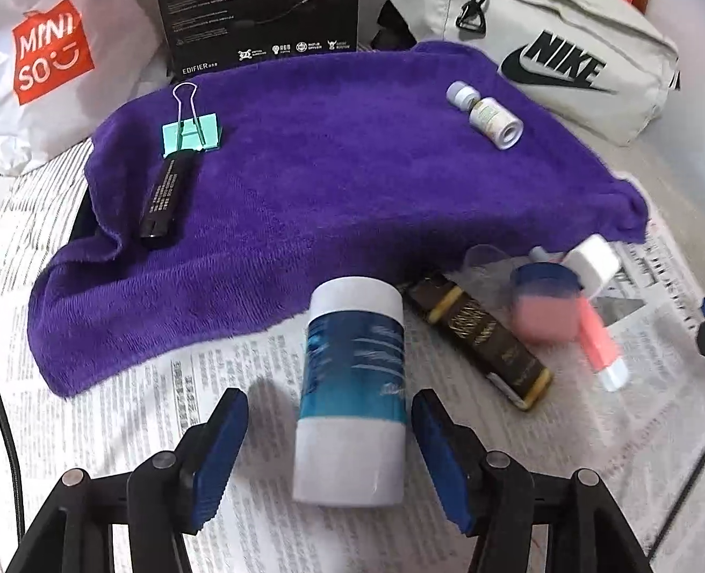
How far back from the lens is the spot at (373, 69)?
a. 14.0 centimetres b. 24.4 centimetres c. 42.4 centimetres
b.
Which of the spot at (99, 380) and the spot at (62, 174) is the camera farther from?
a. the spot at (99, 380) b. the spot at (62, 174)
b.
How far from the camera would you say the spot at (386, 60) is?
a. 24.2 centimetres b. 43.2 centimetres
a.
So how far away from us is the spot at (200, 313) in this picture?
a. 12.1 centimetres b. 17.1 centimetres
a.
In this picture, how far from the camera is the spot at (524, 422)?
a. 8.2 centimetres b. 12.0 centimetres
b.
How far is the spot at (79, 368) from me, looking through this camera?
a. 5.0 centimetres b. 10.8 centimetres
b.
